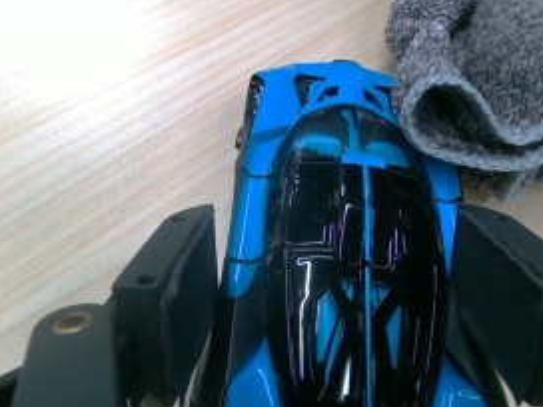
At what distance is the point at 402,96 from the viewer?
0.341 ft

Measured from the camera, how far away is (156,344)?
67mm

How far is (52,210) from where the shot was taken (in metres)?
0.132

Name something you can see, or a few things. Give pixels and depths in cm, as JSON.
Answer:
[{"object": "grey cloth", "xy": [530, 80], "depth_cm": 11.8}]

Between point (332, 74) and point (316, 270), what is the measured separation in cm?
7.1

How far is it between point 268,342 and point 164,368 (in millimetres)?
20

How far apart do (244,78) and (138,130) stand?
0.047 m

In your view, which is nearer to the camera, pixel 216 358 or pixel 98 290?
pixel 216 358

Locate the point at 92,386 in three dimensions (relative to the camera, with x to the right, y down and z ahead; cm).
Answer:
(-2.1, 2.2, 5.2)

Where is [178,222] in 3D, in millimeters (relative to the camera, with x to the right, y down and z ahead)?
(-18, 4, 87)

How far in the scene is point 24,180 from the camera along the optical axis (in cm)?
13.7

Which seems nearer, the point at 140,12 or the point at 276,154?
the point at 276,154

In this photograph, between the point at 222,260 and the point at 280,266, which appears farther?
the point at 222,260

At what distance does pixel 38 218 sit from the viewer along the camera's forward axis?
0.428ft

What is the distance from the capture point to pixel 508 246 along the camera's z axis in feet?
0.238

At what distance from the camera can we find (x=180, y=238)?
8.0cm

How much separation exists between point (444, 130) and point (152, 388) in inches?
3.37

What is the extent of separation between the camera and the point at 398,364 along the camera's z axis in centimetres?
7.5
